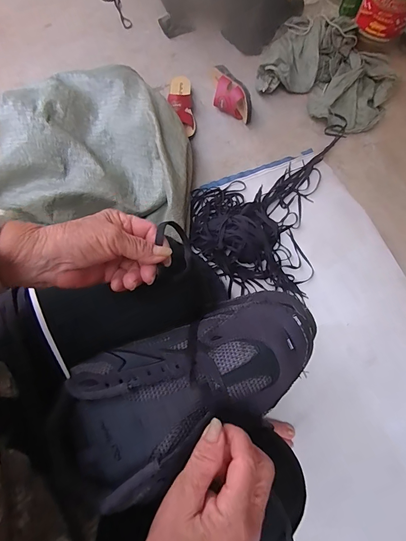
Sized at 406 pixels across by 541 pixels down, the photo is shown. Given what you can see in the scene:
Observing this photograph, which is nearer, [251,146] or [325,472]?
[325,472]

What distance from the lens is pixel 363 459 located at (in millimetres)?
703

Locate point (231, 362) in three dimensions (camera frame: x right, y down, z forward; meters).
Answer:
(0.027, 0.086, 0.317)

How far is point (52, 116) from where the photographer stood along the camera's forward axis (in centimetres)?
75.8

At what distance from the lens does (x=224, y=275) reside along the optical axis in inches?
33.08

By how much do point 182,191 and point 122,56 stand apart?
2.159 feet

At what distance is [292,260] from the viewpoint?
83.3 cm

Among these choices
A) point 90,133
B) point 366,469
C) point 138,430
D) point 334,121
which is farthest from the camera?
point 334,121

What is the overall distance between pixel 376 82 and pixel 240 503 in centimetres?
125.3

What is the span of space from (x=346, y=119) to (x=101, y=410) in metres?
1.037

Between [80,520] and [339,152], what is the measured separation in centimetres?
101.0

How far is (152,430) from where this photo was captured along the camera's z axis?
295 millimetres

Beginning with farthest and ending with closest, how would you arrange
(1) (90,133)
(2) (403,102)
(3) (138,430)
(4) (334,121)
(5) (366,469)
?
(2) (403,102), (4) (334,121), (1) (90,133), (5) (366,469), (3) (138,430)

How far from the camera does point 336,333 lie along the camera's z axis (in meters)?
0.807

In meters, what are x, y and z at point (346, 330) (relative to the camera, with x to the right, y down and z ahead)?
(0.354, 0.147, 0.813)

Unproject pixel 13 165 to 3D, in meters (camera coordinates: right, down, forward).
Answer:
(-0.408, -0.229, 0.714)

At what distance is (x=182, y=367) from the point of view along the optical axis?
1.040 ft

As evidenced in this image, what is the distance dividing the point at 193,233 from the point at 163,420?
23.80 inches

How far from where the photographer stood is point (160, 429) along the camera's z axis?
29.5 cm

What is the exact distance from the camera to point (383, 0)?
2.928 ft

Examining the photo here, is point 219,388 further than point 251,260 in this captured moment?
No

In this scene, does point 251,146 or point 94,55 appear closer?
point 251,146

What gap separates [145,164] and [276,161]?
15.21 inches
